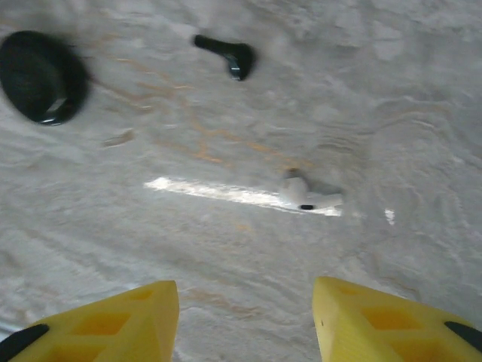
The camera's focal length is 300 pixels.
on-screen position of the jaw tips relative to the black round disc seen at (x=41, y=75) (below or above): Below
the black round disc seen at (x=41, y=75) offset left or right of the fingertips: Left 10 cm
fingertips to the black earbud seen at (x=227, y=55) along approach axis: 7 cm
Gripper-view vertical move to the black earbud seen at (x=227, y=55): Up
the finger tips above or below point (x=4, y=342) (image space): Above
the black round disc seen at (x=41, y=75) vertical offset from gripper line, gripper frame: Up 6 cm
